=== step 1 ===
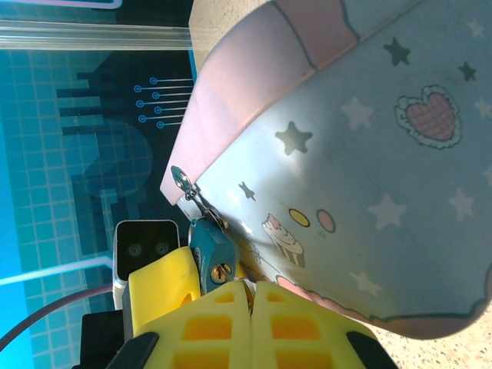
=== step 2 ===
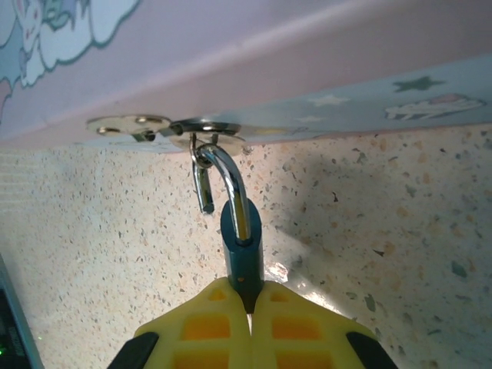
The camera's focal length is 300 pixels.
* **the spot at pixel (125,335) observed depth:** 18.7 centimeters
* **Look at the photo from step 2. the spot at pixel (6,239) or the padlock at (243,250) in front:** The padlock at (243,250)
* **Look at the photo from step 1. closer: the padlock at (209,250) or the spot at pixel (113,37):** The padlock at (209,250)
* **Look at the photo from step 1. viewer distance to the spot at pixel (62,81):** 66.0 centimeters
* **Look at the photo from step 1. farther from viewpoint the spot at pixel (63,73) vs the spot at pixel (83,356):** The spot at pixel (63,73)
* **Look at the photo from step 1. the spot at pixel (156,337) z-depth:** 6.2 centimeters
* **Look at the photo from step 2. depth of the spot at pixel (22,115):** 7.2 centimeters
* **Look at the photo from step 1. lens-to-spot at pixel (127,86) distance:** 70.5 centimeters
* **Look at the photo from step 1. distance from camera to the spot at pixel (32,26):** 62.5 centimeters
